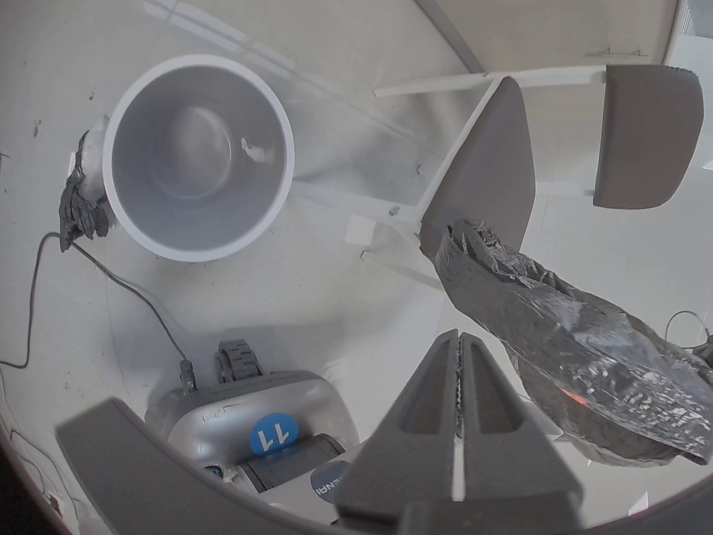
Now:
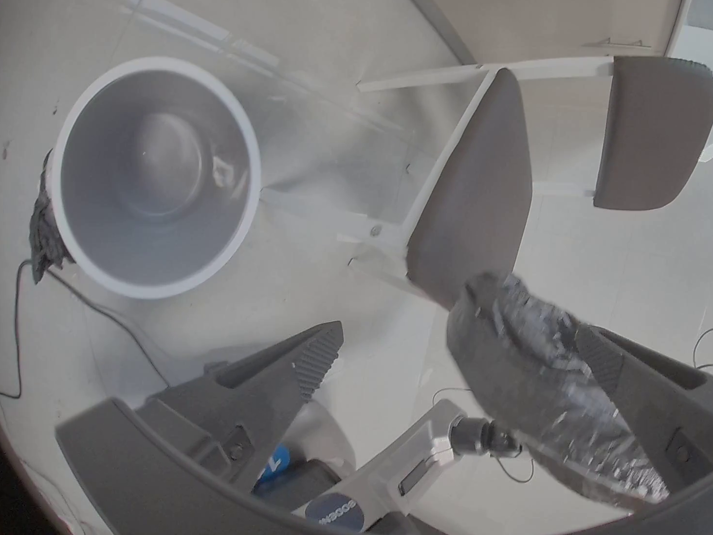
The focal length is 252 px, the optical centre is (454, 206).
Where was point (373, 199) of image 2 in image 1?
[385, 196]
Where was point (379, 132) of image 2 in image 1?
[393, 134]
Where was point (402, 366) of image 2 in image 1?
[407, 362]
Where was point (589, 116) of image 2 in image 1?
[592, 123]
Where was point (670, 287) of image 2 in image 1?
[671, 289]
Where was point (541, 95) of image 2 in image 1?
[544, 103]
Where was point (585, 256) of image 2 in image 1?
[587, 257]
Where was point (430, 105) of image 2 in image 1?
[441, 111]
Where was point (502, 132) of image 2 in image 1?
[505, 132]
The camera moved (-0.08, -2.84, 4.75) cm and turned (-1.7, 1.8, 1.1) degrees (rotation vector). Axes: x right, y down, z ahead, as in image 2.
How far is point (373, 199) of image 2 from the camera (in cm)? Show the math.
In image 1: (385, 196)
Lens distortion: small
Corrected for the turn = (385, 196) rotated by (1.7, -1.8, -1.1) degrees = (376, 190)
Parallax in y = 190 - 199 = -9 px, too small to triangulate
Depth by eye ~ 74.6 cm
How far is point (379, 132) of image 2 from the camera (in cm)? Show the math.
In image 1: (393, 134)
Lens distortion: small
Corrected for the turn = (393, 134) rotated by (1.7, -1.8, -1.1) degrees = (382, 126)
Parallax in y = 126 - 132 = -6 px, too small to triangulate
Depth by eye ~ 72.1 cm
